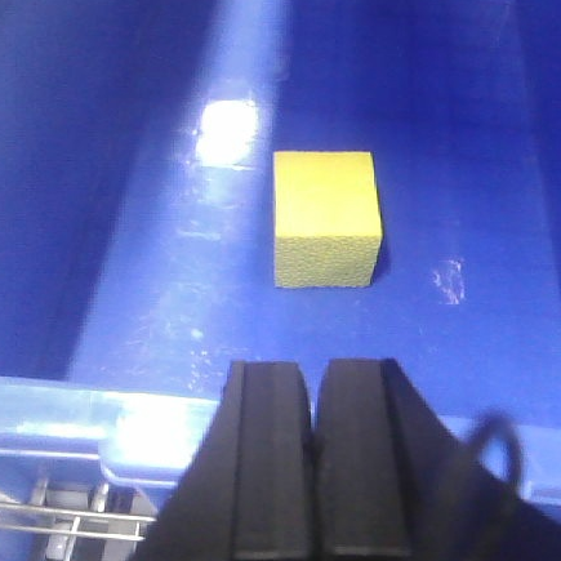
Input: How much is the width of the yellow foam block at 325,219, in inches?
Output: It measures about 2.3 inches.
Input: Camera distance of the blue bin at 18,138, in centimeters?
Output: The camera is 31.1 centimeters from the blue bin at 18,138.
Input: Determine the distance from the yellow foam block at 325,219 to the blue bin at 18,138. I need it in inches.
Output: I'd say 6.2 inches.
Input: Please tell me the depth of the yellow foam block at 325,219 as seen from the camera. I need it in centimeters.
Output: About 34.1 centimeters.
